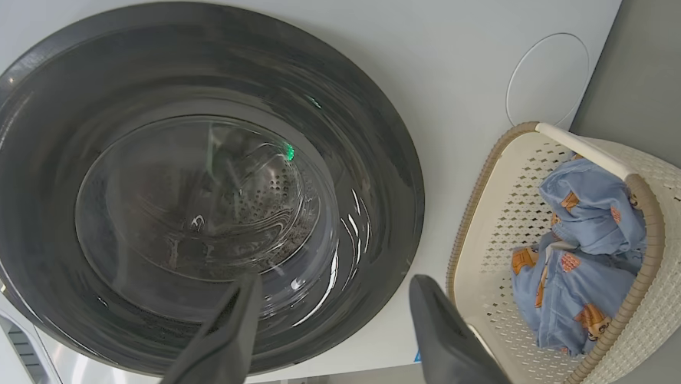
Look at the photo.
Prompt: Give me the depth of the surface at 21,230. Use inches. No need to be exact.
Response: I'd estimate 14 in.

Prompt: Verify: the surface at 664,179 has smaller depth from the camera than the surface at 403,74. Yes or no?
Response: yes

Prompt: please estimate depth for the surface at 217,202
Use inches. No need to be exact.
Response: Roughly 18 in from the viewpoint.

Prompt: How far away does the surface at 538,381 sit from the point where this was shot (inches)? No need to be exact.
Response: Somewhere near 17 in.

Prompt: Compute the norm of the vector from the surface at 664,179 to the surface at 538,381. Use inches. No need to be exact.
Response: Close to 10 in.

